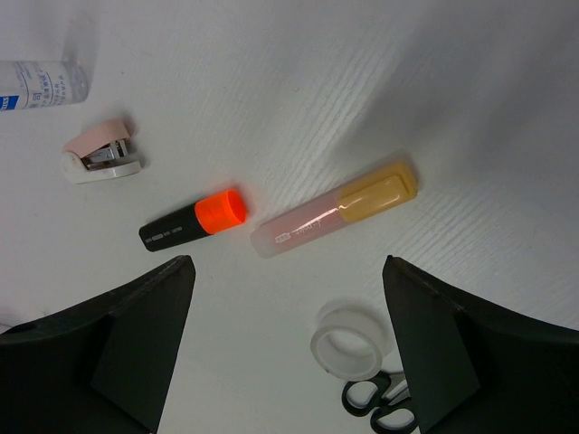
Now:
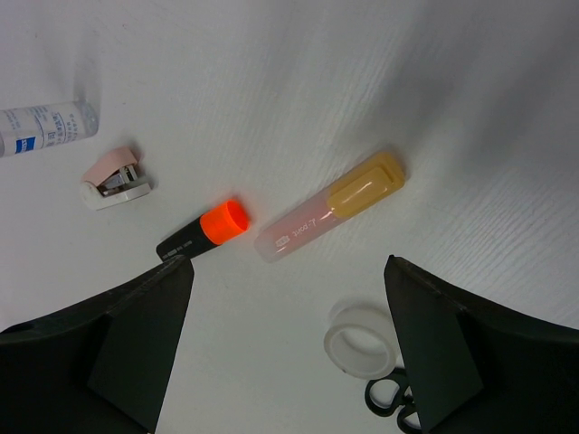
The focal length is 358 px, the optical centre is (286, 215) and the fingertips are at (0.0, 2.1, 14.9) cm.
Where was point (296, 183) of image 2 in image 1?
[304, 180]
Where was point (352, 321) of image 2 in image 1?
[341, 323]
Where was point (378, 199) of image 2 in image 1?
[390, 206]
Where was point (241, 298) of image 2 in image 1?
[226, 290]
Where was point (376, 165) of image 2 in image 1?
[394, 173]
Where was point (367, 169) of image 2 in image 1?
[384, 176]
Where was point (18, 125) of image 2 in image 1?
[0, 79]
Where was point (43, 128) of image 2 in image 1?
[29, 87]
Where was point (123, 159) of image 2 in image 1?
[115, 133]
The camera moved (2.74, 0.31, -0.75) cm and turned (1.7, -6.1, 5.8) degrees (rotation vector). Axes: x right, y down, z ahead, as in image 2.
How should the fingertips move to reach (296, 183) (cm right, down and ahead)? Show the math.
Same point in image 1: (304, 180)
Lens distortion: small
Corrected for the turn = (304, 180) rotated by (-1.7, 6.1, -5.8) degrees = (339, 187)
Parallax in x = 339 − 296 = 43 px
Pixels from centre = 339 − 286 = 53 px
Depth = (focal length × move right − pixels from centre × move ahead) ÷ parallax = (358 × 2.74 − 53 × (-0.75)) ÷ 43 = (980.92 − (-39.75)) ÷ 43 = 1020.67 ÷ 43 = 23.7 cm
Right of the camera = (x − centre x) × depth ÷ focal length = (296 − 286) × 23.7 ÷ 358 = 0.7 cm
Down from the camera = (y − centre y) × depth ÷ focal length = (183 − 215) × 23.7 ÷ 358 = -2.1 cm
Offset = (right, down, depth) − fingertips = (0.7, -2.1, 23.7) − (0.0, 2.1, 14.9) = (0.7, -4.2, 8.8) cm
If I closed now, would that point be between the fingertips? no
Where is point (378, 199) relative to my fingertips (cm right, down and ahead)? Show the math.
Same point in image 1: (390, 206)
Lens distortion: small
Corrected for the turn = (390, 206) rotated by (-1.7, 6.1, -5.8) degrees = (432, 204)
Parallax in x = 432 − 378 = 54 px
Pixels from centre = 432 − 286 = 146 px
Depth = (focal length × move right − pixels from centre × move ahead) ÷ parallax = (358 × 2.74 − 146 × (-0.75)) ÷ 54 = (980.92 − (-109.5)) ÷ 54 = 1090.42 ÷ 54 = 20.2 cm
Right of the camera = (x − centre x) × depth ÷ focal length = (378 − 286) × 20.2 ÷ 358 = 5.2 cm
Down from the camera = (y − centre y) × depth ÷ focal length = (199 − 215) × 20.2 ÷ 358 = -0.9 cm
Offset = (right, down, depth) − fingertips = (5.2, -0.9, 20.2) − (0.0, 2.1, 14.9) = (5.2, -3.0, 5.3) cm
If I closed now, would that point be between the fingertips? no
